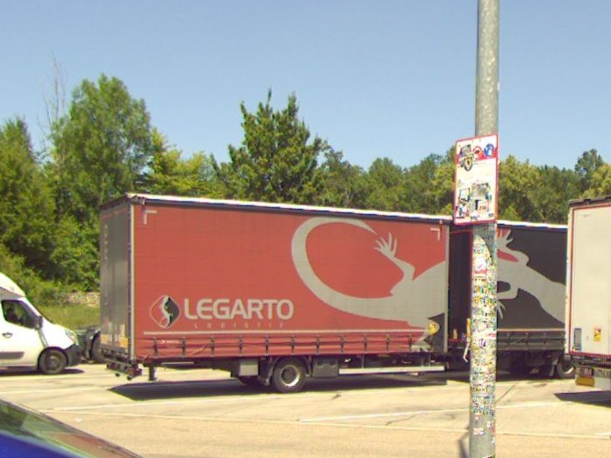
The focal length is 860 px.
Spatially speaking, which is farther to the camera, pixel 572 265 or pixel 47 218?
pixel 47 218

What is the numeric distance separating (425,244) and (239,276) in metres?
4.87

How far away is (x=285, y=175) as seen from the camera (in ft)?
151

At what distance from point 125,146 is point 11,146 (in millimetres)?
5172

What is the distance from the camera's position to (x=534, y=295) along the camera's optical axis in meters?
22.2

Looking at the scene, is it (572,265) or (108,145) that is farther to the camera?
(108,145)

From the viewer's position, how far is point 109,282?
60.5 feet

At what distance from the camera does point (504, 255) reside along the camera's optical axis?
21850mm

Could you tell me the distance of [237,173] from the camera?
45.3m

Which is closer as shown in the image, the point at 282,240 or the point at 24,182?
the point at 282,240

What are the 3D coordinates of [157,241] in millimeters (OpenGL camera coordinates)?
(-2960, -280, -17891)

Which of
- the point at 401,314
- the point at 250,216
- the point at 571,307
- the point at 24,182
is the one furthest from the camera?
the point at 24,182

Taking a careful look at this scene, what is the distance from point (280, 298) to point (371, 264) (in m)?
2.46

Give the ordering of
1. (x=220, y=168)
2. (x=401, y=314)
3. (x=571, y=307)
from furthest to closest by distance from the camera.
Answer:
(x=220, y=168)
(x=401, y=314)
(x=571, y=307)

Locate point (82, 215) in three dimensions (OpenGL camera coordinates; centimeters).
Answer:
(-1047, 52, -4233)

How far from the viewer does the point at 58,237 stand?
42.9m

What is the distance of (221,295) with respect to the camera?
60.3 ft

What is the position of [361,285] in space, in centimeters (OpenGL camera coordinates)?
(130, -127, -1991)

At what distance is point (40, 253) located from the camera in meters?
38.9

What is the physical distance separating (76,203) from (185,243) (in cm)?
2896

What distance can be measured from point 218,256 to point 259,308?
55.8 inches

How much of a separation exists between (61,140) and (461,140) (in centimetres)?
3844

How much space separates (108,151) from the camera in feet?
139
